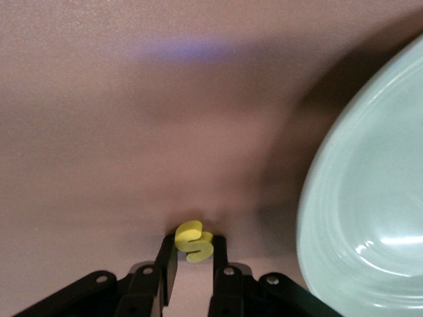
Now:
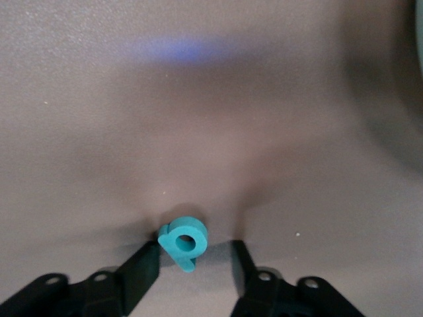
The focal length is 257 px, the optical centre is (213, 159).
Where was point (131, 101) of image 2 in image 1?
[100, 236]
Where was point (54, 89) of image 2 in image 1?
[43, 223]
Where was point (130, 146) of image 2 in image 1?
[97, 262]
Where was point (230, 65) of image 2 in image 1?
[176, 224]
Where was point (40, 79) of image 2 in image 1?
[33, 216]
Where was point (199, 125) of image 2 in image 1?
[151, 256]
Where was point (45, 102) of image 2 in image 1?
[36, 229]
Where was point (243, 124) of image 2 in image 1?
[184, 258]
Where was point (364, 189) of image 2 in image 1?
hidden
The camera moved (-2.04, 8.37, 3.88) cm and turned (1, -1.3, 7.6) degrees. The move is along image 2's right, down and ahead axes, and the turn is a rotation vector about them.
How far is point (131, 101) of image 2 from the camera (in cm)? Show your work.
In image 1: (100, 236)
Lens distortion: small
With the camera's turn undone = (100, 236) rotated by (-1, 1.3, -7.6) degrees = (118, 254)
Parallax in y = 254 - 101 = 153 px
Pixels from centre = 254 - 159 = 95 px
Depth = (focal length * move down - pixels from centre * move ahead) / parallax = (257 * 8.37 - 95 * 3.88) / 153 = (2151.09 - 368.6) / 153 = 1782.49 / 153 = 11.7 cm
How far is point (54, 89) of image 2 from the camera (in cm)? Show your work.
In image 1: (43, 223)
Lens distortion: small
With the camera's turn undone = (43, 223) rotated by (-1, 1.3, -7.6) degrees = (60, 248)
Parallax in y = 248 - 89 = 159 px
Pixels from centre = 248 - 159 = 89 px
Depth = (focal length * move down - pixels from centre * move ahead) / parallax = (257 * 8.37 - 89 * 3.88) / 159 = (2151.09 - 345.32) / 159 = 1805.77 / 159 = 11.4 cm
